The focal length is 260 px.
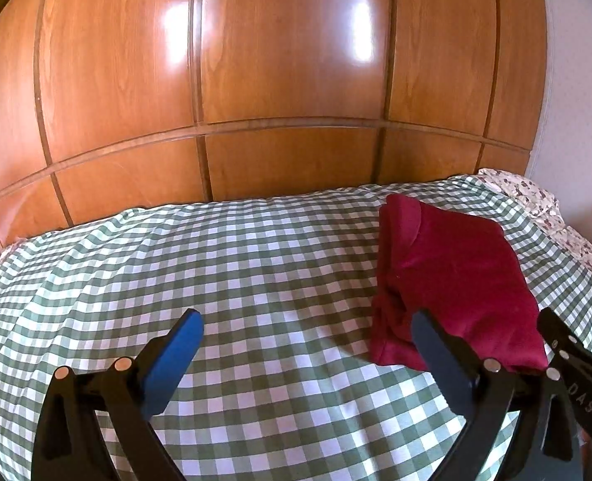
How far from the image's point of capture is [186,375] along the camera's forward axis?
0.692 ft

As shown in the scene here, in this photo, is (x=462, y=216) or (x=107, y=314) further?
(x=462, y=216)

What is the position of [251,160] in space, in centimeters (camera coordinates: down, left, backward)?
(-17.0, 9.5, -52.0)

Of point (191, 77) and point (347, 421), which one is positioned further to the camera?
point (191, 77)

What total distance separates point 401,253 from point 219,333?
21.8cm

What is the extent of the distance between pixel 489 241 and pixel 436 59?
47.2 cm

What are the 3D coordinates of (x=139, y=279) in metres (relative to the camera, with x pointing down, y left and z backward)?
(0.055, 0.223, -0.312)

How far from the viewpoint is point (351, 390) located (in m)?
0.203

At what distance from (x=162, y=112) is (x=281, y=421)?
53.5 cm

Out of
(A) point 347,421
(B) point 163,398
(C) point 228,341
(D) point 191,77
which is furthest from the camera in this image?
(D) point 191,77

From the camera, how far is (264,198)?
1.894 feet

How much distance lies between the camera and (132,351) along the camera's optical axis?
22.5 cm

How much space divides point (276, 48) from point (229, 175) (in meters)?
0.286

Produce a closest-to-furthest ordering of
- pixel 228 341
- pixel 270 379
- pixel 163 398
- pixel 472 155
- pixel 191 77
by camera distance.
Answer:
pixel 163 398 < pixel 270 379 < pixel 228 341 < pixel 191 77 < pixel 472 155

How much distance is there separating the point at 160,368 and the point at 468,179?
0.777 metres

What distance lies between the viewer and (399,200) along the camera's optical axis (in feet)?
1.080

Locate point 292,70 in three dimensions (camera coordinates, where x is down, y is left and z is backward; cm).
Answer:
(-33.2, 1.1, -42.0)

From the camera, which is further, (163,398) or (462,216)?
(462,216)

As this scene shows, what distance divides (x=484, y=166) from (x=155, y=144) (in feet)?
3.108

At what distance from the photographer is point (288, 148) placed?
523 millimetres

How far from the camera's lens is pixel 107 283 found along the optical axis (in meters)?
0.300

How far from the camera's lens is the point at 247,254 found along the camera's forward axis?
353 mm

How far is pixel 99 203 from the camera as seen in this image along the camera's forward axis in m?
0.476
